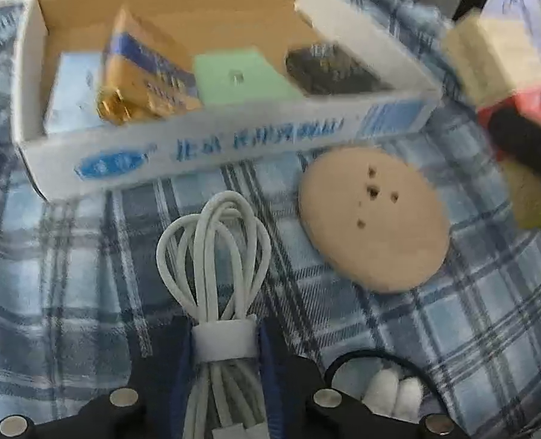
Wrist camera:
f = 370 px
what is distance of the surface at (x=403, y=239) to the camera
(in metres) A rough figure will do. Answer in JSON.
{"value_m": 0.17}
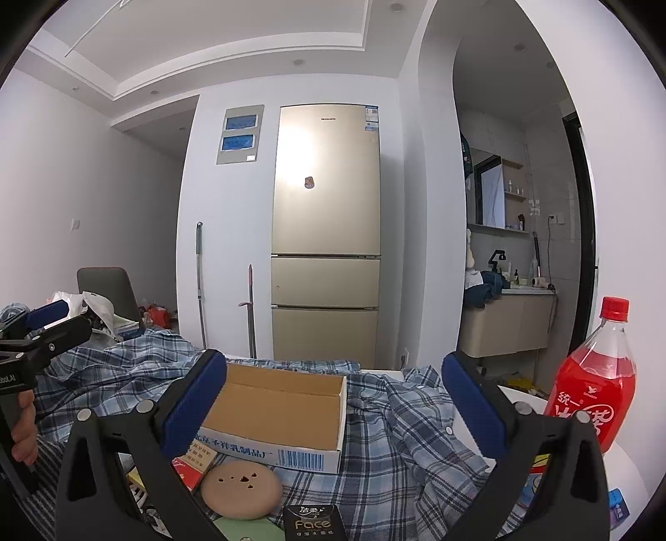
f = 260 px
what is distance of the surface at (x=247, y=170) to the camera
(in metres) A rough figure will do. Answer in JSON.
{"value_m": 1.66}
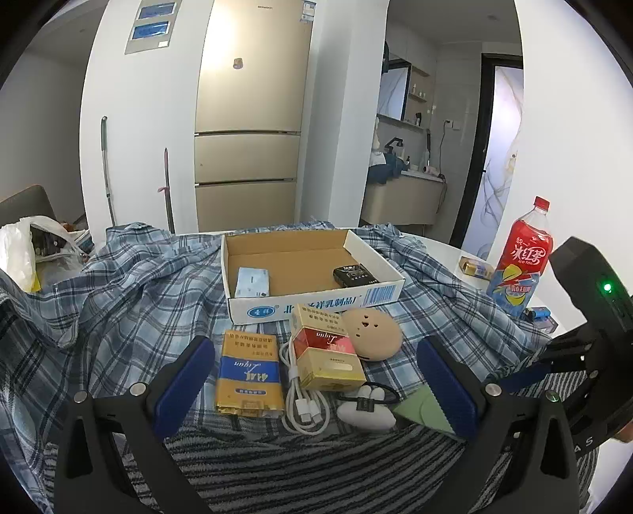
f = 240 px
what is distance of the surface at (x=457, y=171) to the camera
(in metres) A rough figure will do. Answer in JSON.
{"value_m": 1.76}
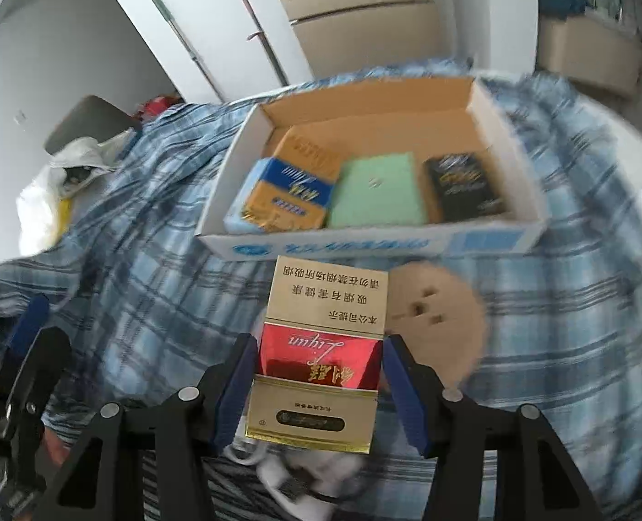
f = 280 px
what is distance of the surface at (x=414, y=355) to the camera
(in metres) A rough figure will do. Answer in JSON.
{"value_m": 0.14}
